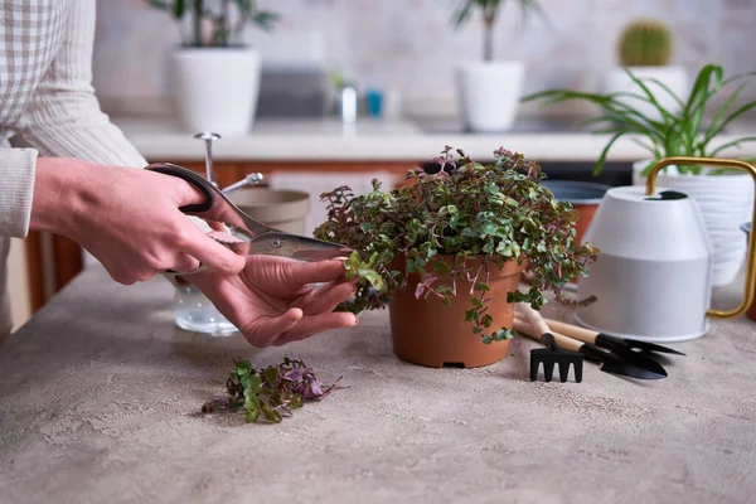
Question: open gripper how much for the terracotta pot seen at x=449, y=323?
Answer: 11 cm

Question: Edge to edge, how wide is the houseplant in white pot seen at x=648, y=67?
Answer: 15 cm

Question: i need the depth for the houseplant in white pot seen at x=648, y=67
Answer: 253 cm

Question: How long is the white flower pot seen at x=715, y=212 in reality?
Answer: 14 cm

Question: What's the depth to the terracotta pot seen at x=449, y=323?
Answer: 113 cm

